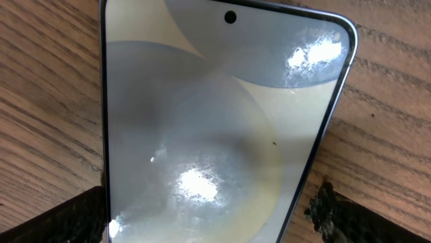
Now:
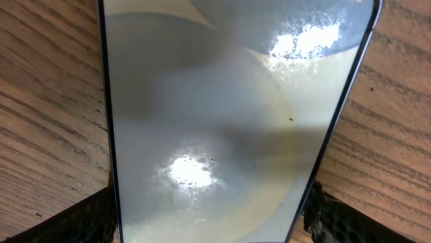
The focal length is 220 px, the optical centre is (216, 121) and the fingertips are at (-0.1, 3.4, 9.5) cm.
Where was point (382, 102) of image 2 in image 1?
[383, 127]
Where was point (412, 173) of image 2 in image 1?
[418, 196]
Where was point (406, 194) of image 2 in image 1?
[413, 217]
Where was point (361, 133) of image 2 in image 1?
[364, 156]
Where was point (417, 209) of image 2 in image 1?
[425, 233]
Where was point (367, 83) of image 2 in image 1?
[368, 109]
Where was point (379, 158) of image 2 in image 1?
[383, 181]
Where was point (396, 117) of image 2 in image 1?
[399, 142]
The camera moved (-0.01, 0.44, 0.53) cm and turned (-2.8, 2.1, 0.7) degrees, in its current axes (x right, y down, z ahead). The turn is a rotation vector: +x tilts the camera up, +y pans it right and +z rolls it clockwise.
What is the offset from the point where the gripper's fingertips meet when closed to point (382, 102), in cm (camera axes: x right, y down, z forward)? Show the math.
Same point in image 1: (383, 127)
Lens distortion: small
With the camera's turn undone = (383, 127) rotated by (2.8, -2.1, -0.7) degrees = (371, 114)
Shift in y = 114 - 102 = 12 px
Pixels from centre = 114 - 121 = -7 px
Depth = (focal length · move down - pixels from centre · move ahead) / shift = (220 · 0.44 - (-7) · 0.53) / 12 = (96.8 - (-3.71)) / 12 = 100.51 / 12 = 8.4 cm
Right of the camera ≈ 6.5 cm
Down from the camera ≈ -0.8 cm
From the fingertips = (right, down, depth) - fingertips = (6.5, -0.8, 8.4) - (-0.1, 3.4, 9.5) = (6.6, -4.2, -1.1) cm
Is that point where the fingertips would close? no
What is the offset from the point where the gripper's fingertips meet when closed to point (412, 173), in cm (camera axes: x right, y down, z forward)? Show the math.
Same point in image 1: (418, 196)
Lens distortion: small, but the shift is too small to rely on once the turn is undone
Depth by eye ≈ 9.2 cm
Right of the camera ≈ 8.4 cm
Down from the camera ≈ 2.2 cm
From the fingertips = (right, down, depth) - fingertips = (8.4, 2.2, 9.2) - (-0.1, 3.4, 9.5) = (8.5, -1.2, -0.3) cm
Is that point where the fingertips would close? no
